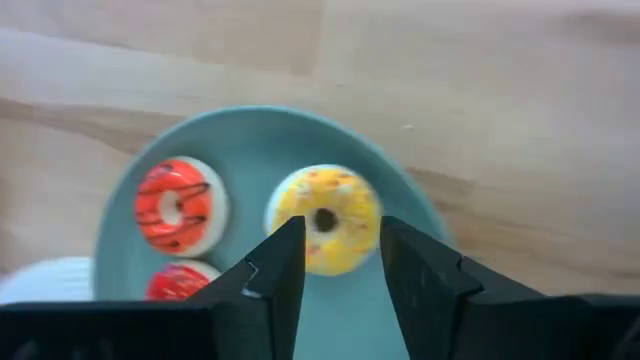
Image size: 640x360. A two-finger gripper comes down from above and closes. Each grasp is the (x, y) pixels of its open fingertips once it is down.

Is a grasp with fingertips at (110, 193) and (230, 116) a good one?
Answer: No

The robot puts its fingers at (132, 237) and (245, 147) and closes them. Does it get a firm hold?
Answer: Yes

